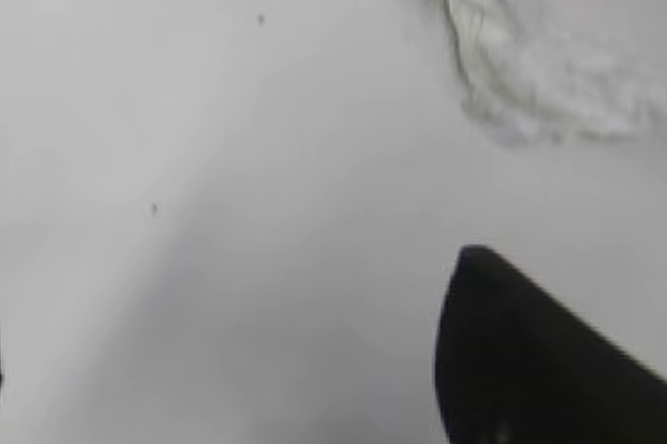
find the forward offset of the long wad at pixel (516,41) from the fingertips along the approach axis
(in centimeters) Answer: 14.6 cm
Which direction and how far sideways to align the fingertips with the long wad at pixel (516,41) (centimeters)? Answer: right 8.9 cm
